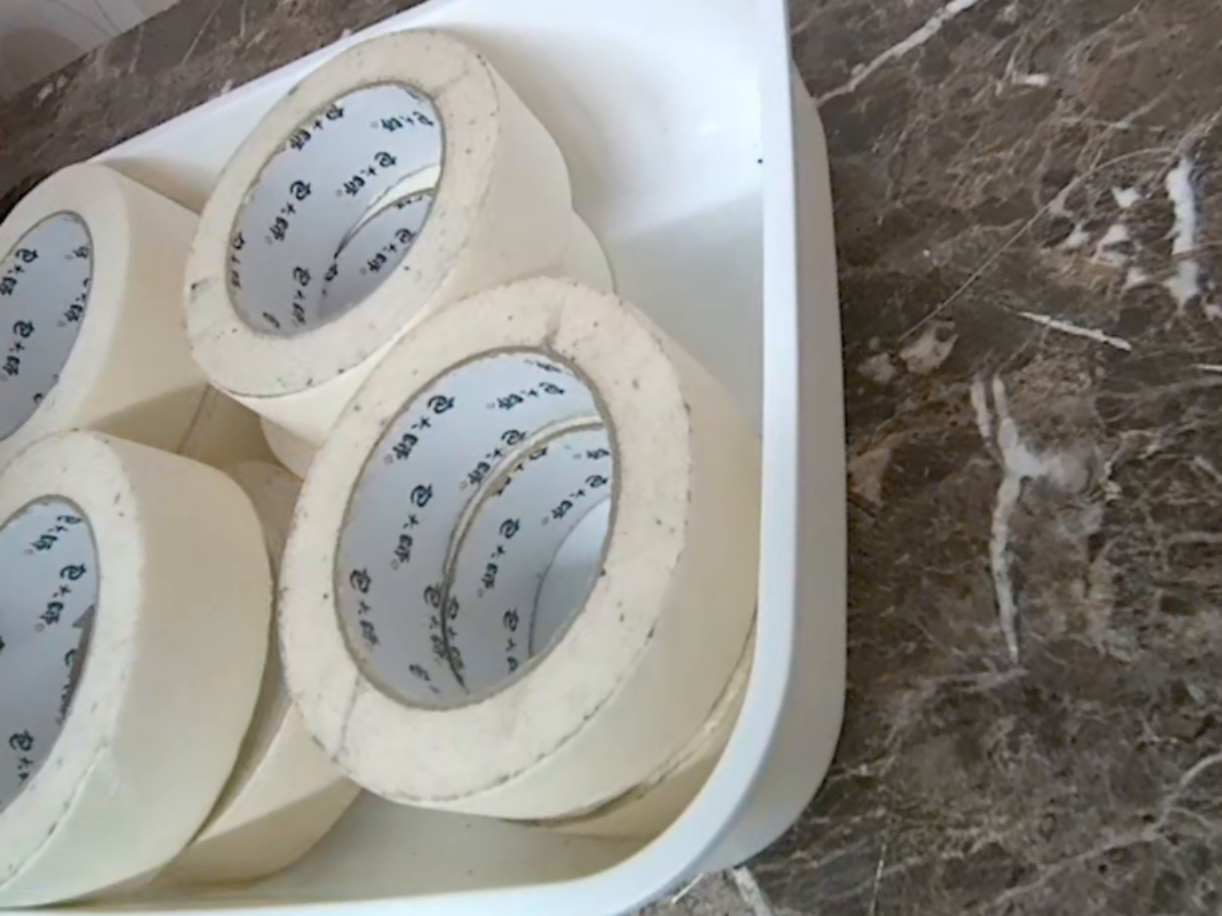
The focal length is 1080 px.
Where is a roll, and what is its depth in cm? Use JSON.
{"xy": [513, 601], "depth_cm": 31.0}
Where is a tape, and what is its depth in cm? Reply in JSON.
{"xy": [353, 207], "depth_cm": 35.9}
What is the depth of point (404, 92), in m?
0.33
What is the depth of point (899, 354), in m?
0.30
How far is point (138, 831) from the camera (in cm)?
27.1
